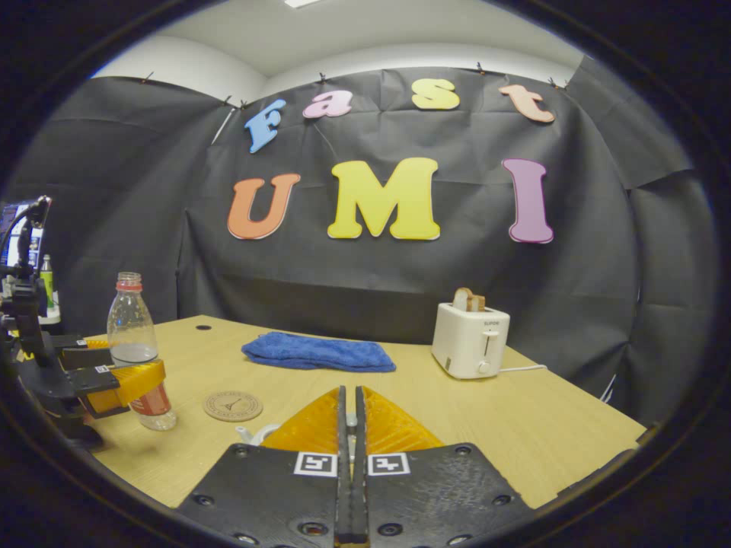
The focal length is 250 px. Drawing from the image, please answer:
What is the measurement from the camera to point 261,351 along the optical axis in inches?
18.98

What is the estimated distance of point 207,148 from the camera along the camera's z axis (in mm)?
871

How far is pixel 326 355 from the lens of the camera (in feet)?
1.698

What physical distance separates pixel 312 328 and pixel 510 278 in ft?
1.988

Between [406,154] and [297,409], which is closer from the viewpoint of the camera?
[297,409]

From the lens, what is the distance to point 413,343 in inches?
27.16

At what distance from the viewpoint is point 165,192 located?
30.46 inches

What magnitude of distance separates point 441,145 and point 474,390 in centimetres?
73.1

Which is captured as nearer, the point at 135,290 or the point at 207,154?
the point at 135,290

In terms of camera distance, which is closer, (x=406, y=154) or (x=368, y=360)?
(x=368, y=360)

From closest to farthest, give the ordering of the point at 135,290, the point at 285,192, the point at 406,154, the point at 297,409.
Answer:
1. the point at 135,290
2. the point at 297,409
3. the point at 406,154
4. the point at 285,192

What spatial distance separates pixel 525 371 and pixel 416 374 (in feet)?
0.865

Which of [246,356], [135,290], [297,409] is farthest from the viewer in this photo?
[246,356]

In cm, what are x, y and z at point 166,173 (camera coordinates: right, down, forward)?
(-86.5, -54.7, 77.3)

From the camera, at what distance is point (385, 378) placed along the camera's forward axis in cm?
44.7

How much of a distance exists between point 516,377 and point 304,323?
627 millimetres

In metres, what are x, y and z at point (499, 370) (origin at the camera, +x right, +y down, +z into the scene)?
(0.281, 0.214, 0.429)

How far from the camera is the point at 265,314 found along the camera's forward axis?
0.797m

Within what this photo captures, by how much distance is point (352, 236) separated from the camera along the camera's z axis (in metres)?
0.725

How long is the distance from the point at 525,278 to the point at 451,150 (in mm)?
462

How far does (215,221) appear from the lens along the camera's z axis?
82.9 centimetres

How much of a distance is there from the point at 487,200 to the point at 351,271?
44.6 cm

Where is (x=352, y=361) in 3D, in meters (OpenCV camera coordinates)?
(-0.024, 0.209, 0.505)
